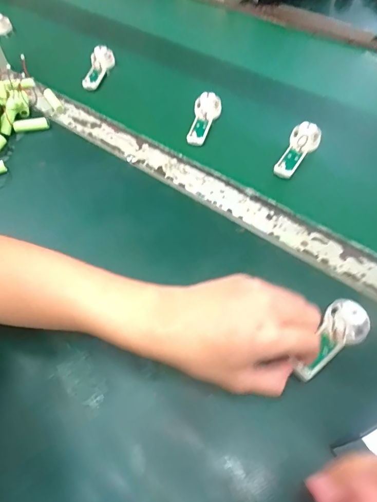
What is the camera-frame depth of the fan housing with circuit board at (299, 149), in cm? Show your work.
Opposite edges: (313, 123), (284, 179)
True size parallel to the image plane ≈ 8.4 cm
Size in the image = √((313 − 284)² + (179 − 123)²) = 63 px
Focal length ≈ 370 px
Distance = focal length × true size ÷ size in the image = 370 × 8.4 ÷ 63 = 49.3 cm
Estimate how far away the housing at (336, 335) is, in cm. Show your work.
Opposite edges: (351, 300), (306, 382)
True size parallel to the image plane ≈ 8.6 cm
Size in the image = √((351 − 306)² + (382 − 300)²) = 94 px
Distance = focal length × true size ÷ size in the image = 370 × 8.6 ÷ 94 = 33.9 cm
